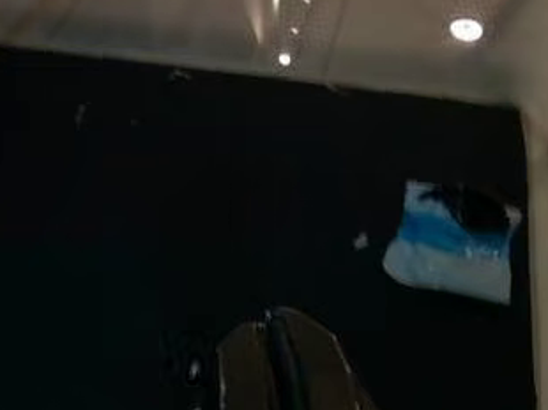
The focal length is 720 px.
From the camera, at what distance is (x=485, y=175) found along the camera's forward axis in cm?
115.2

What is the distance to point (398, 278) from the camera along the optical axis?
3.268ft

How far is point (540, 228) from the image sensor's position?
3.562 feet

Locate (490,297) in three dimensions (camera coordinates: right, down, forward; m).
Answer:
(0.285, 0.123, 0.979)

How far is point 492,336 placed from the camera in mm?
935

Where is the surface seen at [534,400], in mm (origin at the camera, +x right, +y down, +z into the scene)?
(310, 234, 881)

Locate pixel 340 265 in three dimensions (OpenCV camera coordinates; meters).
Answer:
(0.090, 0.085, 1.013)

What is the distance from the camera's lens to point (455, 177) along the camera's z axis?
1147 millimetres

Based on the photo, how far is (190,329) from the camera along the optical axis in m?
0.928

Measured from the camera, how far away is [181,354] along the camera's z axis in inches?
35.50

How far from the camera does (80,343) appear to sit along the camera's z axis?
90.9cm

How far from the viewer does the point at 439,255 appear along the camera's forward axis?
3.359 ft
